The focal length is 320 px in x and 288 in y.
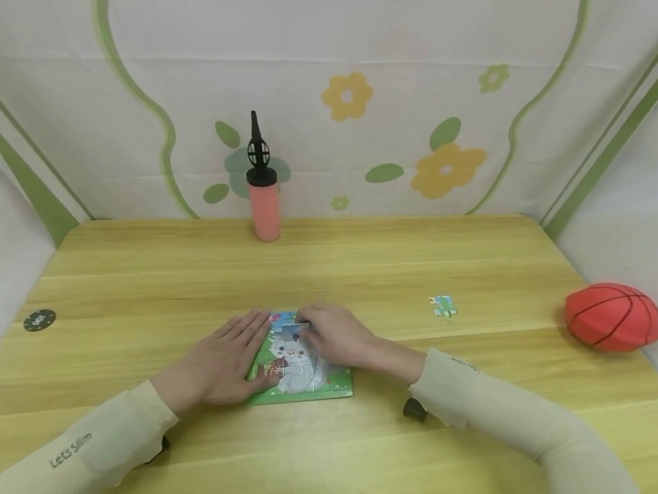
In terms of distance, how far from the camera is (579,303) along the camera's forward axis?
1.633ft

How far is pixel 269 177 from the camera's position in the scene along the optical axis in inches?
20.54

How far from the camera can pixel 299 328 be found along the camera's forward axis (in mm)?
488

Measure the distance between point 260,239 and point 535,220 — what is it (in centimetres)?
66.0

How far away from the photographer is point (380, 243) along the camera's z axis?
2.143 feet

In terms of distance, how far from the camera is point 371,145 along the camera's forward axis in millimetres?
583

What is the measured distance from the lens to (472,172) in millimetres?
659

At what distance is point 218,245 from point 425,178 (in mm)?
443

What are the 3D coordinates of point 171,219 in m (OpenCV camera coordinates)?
(-0.325, -0.063, 0.670)

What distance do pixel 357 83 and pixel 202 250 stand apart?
418mm

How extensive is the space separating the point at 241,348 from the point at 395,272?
313 mm

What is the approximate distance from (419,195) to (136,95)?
1.760 ft

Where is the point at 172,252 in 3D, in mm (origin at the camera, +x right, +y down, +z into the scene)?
(-288, 12, 599)

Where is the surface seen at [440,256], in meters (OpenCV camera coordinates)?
(0.232, 0.023, 0.650)

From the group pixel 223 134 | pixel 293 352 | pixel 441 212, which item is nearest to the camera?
pixel 293 352

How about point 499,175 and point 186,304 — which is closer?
point 186,304

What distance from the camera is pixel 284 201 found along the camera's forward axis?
655 millimetres

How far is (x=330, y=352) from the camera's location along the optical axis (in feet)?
1.365

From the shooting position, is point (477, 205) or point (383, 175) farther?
point (477, 205)

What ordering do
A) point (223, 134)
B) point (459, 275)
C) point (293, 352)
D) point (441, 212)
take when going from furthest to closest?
point (441, 212) → point (459, 275) → point (223, 134) → point (293, 352)

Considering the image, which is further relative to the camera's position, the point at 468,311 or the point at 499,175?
the point at 499,175

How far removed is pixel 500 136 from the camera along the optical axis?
0.594m

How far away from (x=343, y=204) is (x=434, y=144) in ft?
0.724
